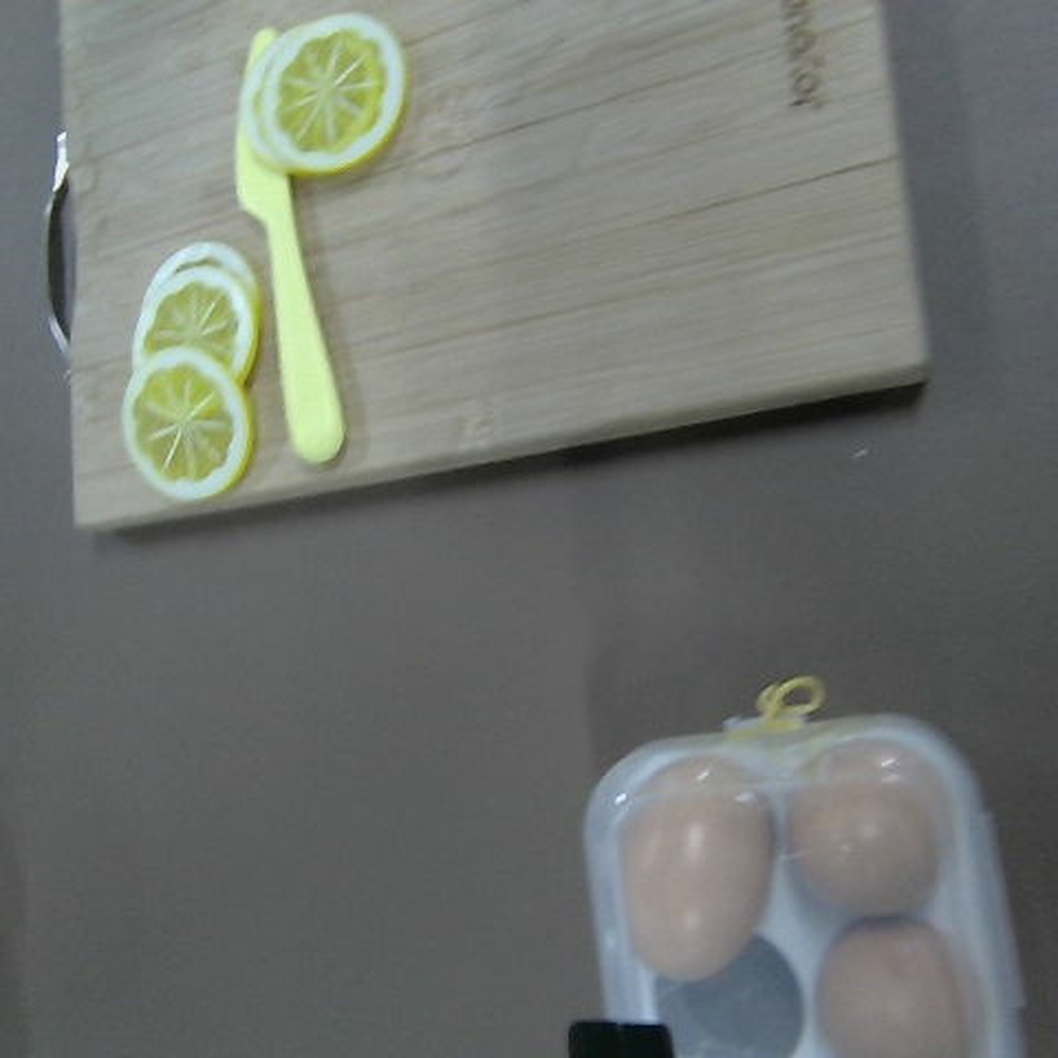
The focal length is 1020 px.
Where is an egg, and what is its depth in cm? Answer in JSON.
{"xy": [697, 843], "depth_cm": 26.5}
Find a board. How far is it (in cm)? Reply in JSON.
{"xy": [624, 225], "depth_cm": 33.3}
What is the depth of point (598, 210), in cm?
33.6
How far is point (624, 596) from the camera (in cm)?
34.1
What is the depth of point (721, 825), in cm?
26.7
